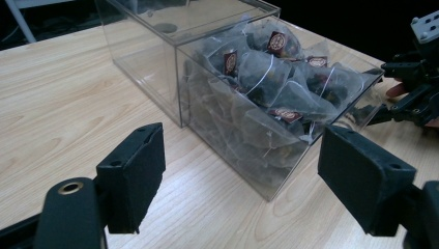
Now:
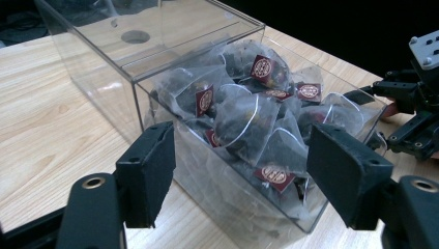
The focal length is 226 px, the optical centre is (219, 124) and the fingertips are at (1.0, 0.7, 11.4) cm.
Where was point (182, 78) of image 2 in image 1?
[213, 45]
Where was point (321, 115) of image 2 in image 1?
[325, 76]
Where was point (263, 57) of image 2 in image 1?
[278, 33]
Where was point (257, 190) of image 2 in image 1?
[271, 118]
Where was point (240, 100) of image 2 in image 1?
[258, 61]
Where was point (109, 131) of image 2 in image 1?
[145, 101]
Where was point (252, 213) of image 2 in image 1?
[268, 148]
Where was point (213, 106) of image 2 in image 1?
[237, 68]
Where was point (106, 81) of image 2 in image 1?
[145, 59]
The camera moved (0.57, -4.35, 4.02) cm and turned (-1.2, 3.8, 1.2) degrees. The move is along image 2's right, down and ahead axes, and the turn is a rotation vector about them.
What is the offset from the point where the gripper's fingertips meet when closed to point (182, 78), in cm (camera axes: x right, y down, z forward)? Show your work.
Same point in image 1: (213, 45)
Lens distortion: small
With the camera's turn undone = (213, 45) rotated by (1.2, -3.8, -1.2) degrees = (196, 40)
Parallax in y = 40 - 78 = -38 px
Pixels from centre = 40 - 124 = -84 px
Depth = (focal length · move down - pixels from centre · move ahead) / parallax = (226 · (-4.35) - (-84) · 4.02) / (-38) = (-983.1 - (-337.68)) / (-38) = -645.42 / (-38) = 17.0 cm
Right of the camera = (x - centre x) · depth / focal length = (182 - 219) · 17.0 / 226 = -2.8 cm
Down from the camera = (y - centre y) · depth / focal length = (78 - 124) · 17.0 / 226 = -3.5 cm
Offset = (right, down, depth) - fingertips = (-2.8, -3.5, 17.0) - (1.0, 0.7, 11.4) = (-3.8, -4.2, 5.6) cm
Would the fingertips close on that exact spot? no
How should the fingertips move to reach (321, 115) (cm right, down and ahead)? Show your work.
Same point in image 1: (325, 76)
Lens distortion: small
With the camera's turn undone = (325, 76) rotated by (1.2, -3.8, -1.2) degrees = (307, 70)
Parallax in y = 70 - 115 = -45 px
Pixels from centre = 70 - 124 = -54 px
Depth = (focal length · move down - pixels from centre · move ahead) / parallax = (226 · (-4.35) - (-54) · 4.02) / (-45) = (-983.1 - (-217.08)) / (-45) = -766.02 / (-45) = 17.0 cm
Right of the camera = (x - centre x) · depth / focal length = (321 - 219) · 17.0 / 226 = 7.7 cm
Down from the camera = (y - centre y) · depth / focal length = (115 - 124) · 17.0 / 226 = -0.7 cm
Offset = (right, down, depth) - fingertips = (7.7, -0.7, 17.0) - (1.0, 0.7, 11.4) = (6.7, -1.4, 5.6) cm
Would the fingertips close on that exact spot? no
